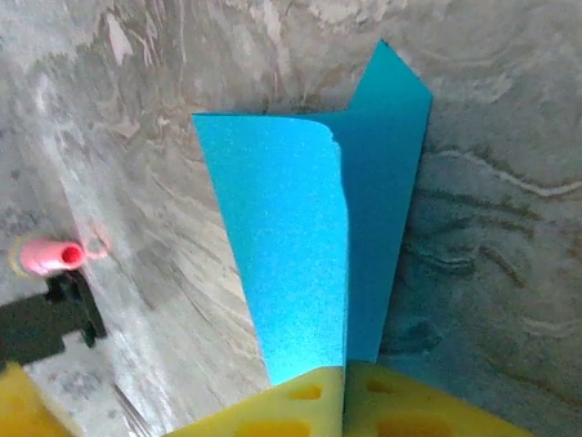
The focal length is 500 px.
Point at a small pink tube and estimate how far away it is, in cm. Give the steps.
Location: (43, 255)
Opposite edges: (51, 240), (51, 272)
Apparent span = 272 - 240 = 32 px
Real span ≈ 3.1 cm
Distance = focal length × real span / apparent span = 500 × 3.1 / 32 = 48.4 cm
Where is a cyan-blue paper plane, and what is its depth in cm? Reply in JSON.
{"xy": [314, 188], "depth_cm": 9.9}
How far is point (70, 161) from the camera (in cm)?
34.5
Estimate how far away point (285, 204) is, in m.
0.111
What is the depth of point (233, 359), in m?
0.201
